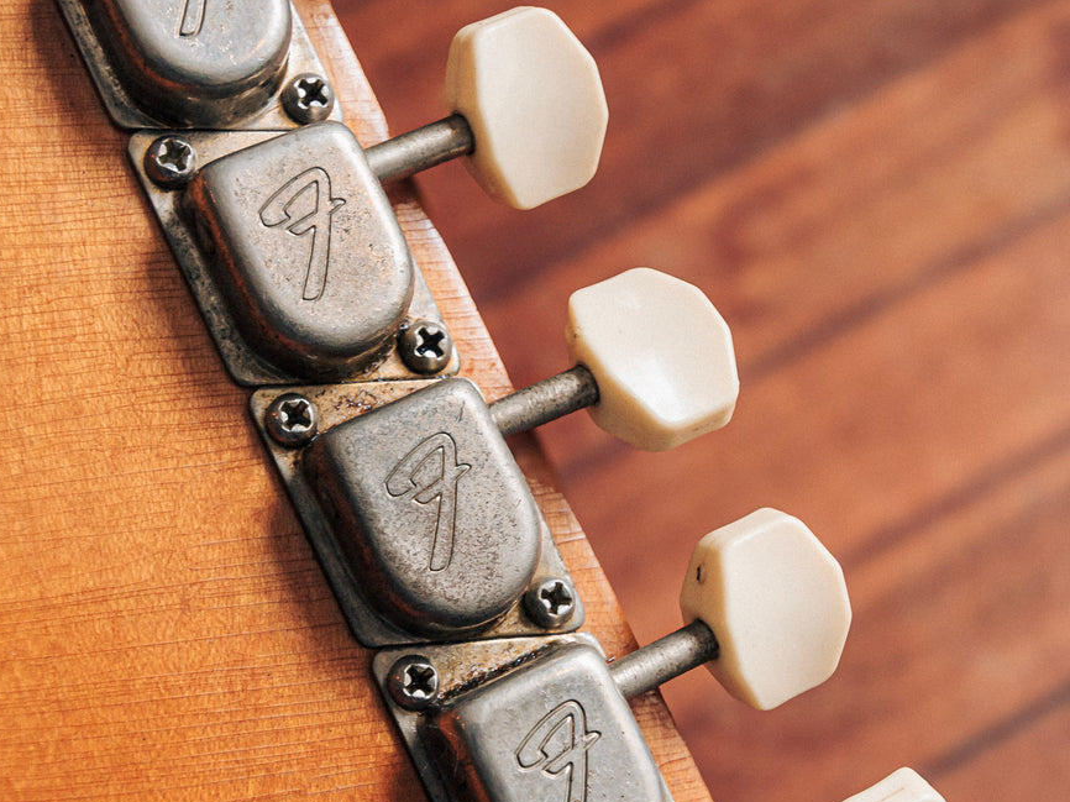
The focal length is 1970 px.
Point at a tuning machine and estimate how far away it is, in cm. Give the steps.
Location: (461, 477)
Endpoints: (321, 557), (728, 334)
Size in pixels = sqrt((728 - 321)^2 + (557 - 334)^2) = 464 px
Real size: about 3.9 cm
Distance = focal length * real size / size in pixels = 1970 * 3.9 / 464 = 16.6 cm
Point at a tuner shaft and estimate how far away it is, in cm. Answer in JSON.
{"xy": [421, 148], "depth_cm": 17.8}
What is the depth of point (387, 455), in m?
0.165
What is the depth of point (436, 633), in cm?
16.9
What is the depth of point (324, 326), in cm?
16.7
